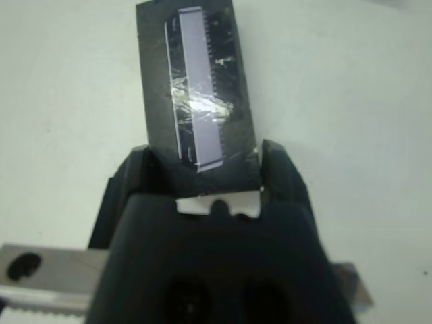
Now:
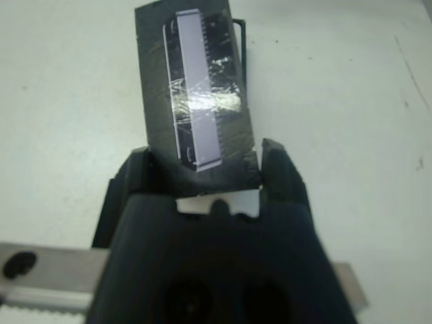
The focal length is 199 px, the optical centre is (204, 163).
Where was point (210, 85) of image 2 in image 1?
moved
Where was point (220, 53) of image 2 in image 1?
moved
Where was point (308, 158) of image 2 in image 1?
out of view
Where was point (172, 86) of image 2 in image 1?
moved
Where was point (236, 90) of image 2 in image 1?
moved
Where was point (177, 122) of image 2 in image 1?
moved
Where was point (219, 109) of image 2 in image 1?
moved
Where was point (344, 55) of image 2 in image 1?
out of view
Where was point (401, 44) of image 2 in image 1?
out of view
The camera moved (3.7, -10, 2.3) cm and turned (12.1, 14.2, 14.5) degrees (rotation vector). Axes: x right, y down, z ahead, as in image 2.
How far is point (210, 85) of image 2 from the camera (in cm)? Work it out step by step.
In image 1: it moved, so can't triangulate
Estimated depth ≈ 9.7 cm
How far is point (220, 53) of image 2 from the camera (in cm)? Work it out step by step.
In image 1: it moved, so can't triangulate
Estimated depth ≈ 9.8 cm
